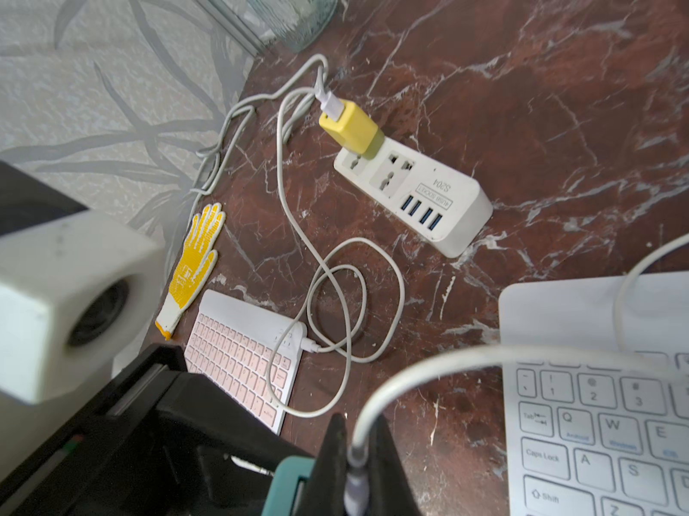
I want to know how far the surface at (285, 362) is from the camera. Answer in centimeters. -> 29.7cm, roughly.
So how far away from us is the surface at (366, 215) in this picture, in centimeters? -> Roughly 29.3cm.
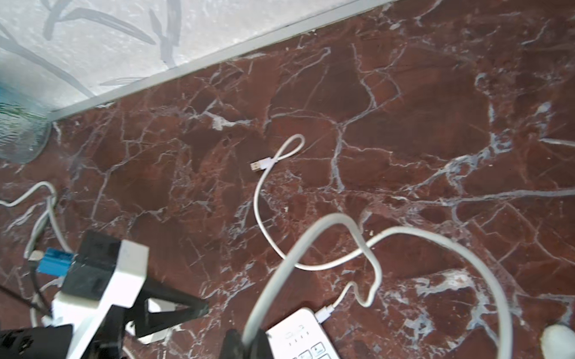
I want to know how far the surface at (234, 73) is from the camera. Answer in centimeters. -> 44.9cm, roughly.
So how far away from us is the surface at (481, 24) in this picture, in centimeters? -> Roughly 37.3cm.
